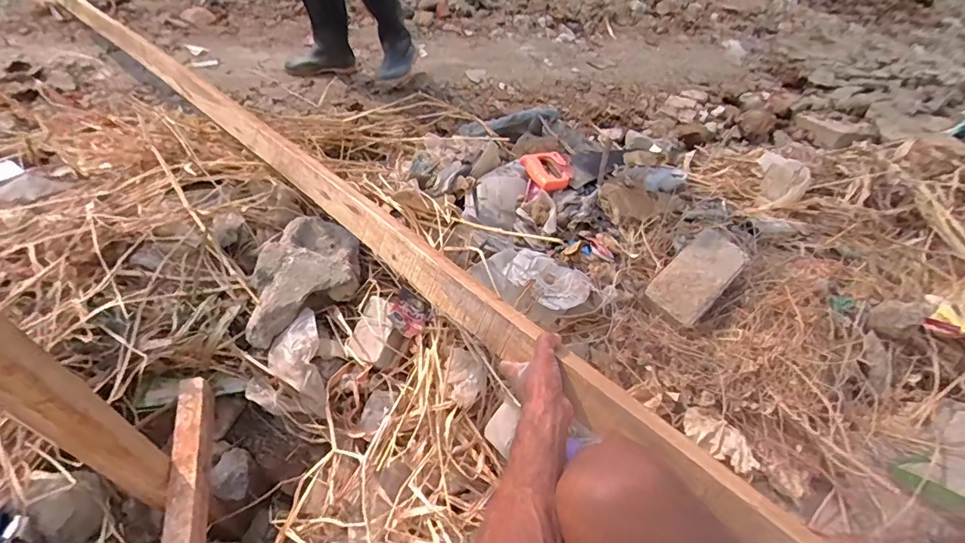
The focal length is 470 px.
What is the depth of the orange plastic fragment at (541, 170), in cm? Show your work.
Edges: (518, 161), (569, 161)
Physical span: about 11.6 cm
Span in the image = 569 - 518 = 51 px
Depth = focal length * physical span / span in the image = 470 * 11.6 / 51 = 106.9 cm
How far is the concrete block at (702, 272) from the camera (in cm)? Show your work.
Edges: (728, 238), (659, 312)
Physical span: about 20.1 cm
Span in the image = sqrt((728 - 659)^2 + (312 - 238)^2) = 101 px
Depth = focal length * physical span / span in the image = 470 * 20.1 / 101 = 93.5 cm
